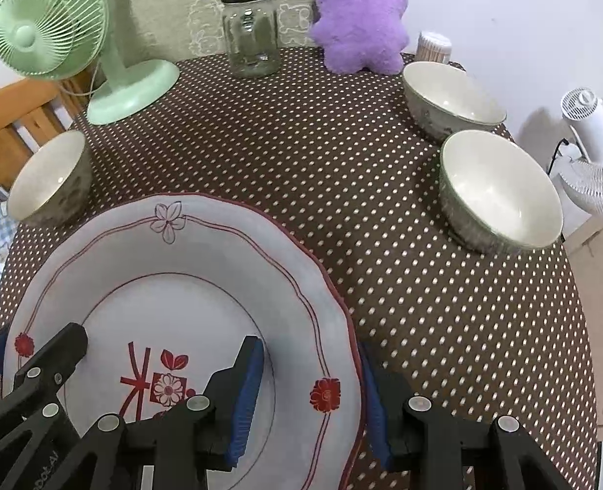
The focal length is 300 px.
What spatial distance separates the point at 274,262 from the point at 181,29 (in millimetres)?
522

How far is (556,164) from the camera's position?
1.517 ft

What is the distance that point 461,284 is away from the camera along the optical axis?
235 millimetres

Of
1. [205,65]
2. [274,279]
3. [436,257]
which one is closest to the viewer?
[274,279]

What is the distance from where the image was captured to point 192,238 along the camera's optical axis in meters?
0.13

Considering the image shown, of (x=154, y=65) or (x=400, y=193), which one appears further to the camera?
(x=154, y=65)

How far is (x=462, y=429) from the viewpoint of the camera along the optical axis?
0.07 metres

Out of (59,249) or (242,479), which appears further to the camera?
(59,249)

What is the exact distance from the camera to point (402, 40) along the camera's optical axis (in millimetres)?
349

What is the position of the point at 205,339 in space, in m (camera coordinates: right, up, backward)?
(-0.045, -0.043, -0.129)

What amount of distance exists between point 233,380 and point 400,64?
1.513ft

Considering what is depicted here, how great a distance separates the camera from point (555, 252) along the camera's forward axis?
250mm

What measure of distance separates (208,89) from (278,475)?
1.493ft

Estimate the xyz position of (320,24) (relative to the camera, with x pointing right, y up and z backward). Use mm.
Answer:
(26, 315, -346)

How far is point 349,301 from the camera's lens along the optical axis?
0.23m

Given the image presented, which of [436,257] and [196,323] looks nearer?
[196,323]

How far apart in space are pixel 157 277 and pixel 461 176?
0.26m

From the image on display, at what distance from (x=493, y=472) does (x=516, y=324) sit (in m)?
0.22

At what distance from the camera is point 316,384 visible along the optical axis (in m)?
0.10

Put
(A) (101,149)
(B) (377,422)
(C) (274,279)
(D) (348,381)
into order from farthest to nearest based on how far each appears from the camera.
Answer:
(A) (101,149) → (C) (274,279) → (D) (348,381) → (B) (377,422)

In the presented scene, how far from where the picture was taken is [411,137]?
327 mm

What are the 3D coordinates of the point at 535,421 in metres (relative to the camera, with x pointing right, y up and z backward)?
(0.205, -0.148, -0.170)

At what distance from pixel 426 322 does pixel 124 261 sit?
21.5cm
